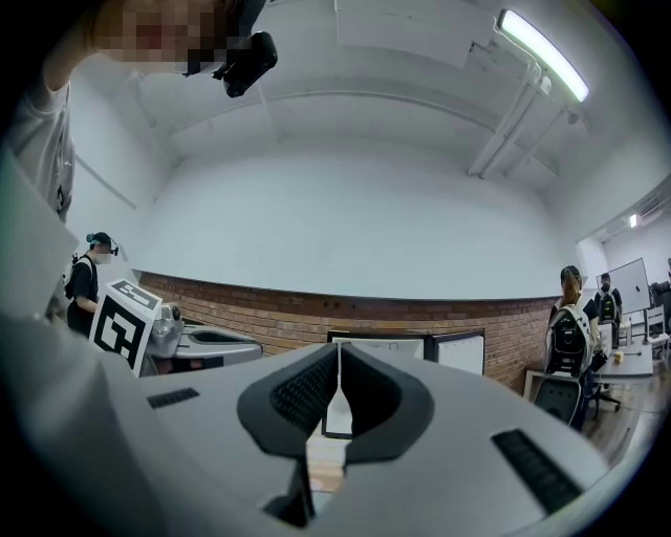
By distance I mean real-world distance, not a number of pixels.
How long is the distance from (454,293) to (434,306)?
17.2cm

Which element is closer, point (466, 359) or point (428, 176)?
point (466, 359)

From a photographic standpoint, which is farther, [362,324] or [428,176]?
[428,176]

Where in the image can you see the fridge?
[376,345]

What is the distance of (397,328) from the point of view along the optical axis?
97.4cm

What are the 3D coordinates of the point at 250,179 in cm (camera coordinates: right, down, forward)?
(-79.8, -80.1, 122.7)

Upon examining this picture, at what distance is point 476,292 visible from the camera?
900 millimetres

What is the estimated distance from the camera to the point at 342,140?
137.8 centimetres

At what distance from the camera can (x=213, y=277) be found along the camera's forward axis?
95.7 centimetres

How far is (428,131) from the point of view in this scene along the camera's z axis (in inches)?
48.75

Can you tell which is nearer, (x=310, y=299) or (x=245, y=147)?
(x=310, y=299)

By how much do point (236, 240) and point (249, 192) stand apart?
1.537 ft

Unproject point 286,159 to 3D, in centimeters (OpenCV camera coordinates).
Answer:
(-48.2, -102.1, 129.2)

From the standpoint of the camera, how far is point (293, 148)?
134.9cm

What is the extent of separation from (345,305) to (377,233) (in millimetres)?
533

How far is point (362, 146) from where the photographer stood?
134.2 centimetres

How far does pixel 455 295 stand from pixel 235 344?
1.17m

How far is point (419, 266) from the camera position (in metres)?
0.97
